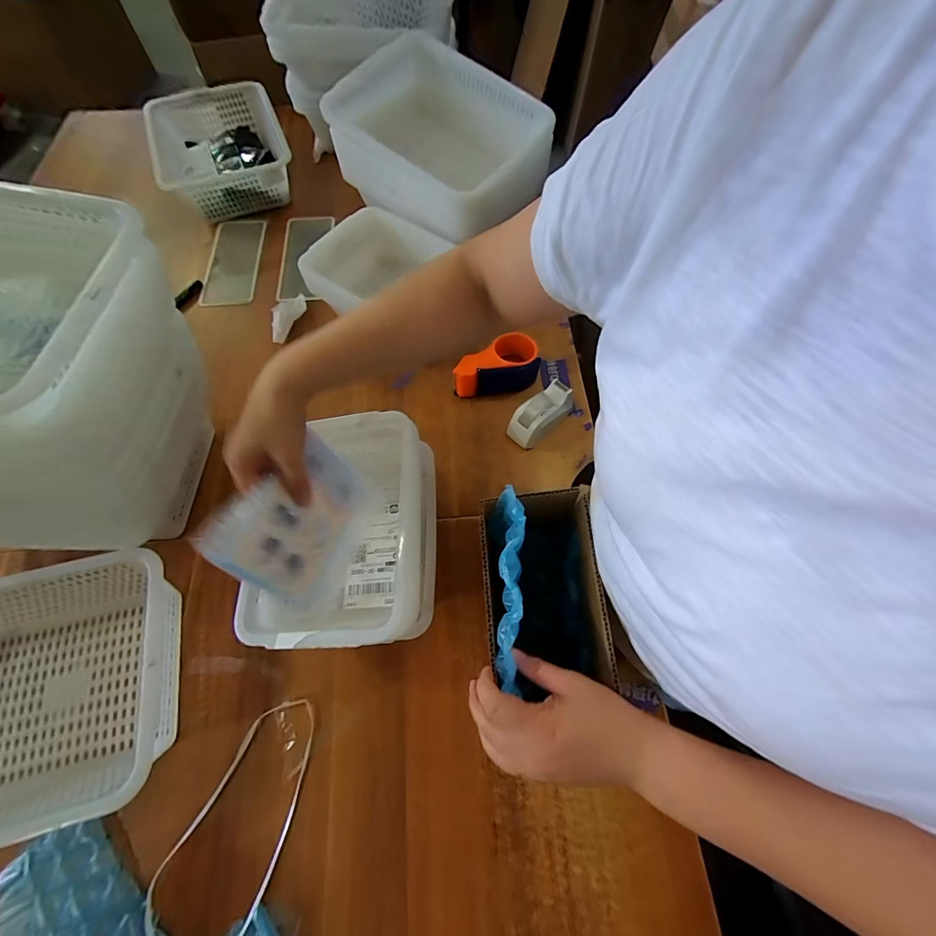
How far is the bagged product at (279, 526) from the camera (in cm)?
38.0
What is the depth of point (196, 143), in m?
0.83
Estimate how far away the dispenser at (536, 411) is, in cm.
63.9
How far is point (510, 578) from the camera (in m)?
0.35
